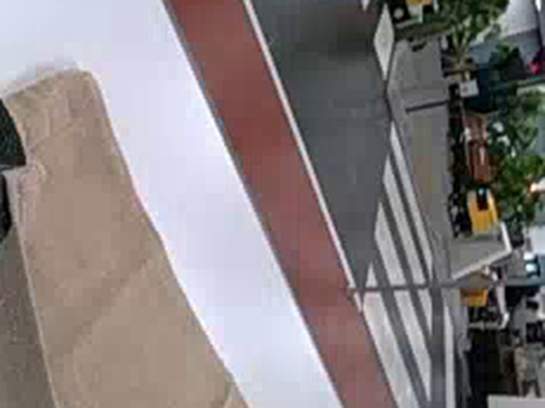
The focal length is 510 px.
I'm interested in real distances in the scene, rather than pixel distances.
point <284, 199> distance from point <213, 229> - 2.4 m
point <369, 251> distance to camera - 4.5 m
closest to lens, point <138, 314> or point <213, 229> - point <138, 314>
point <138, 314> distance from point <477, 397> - 9.0 m
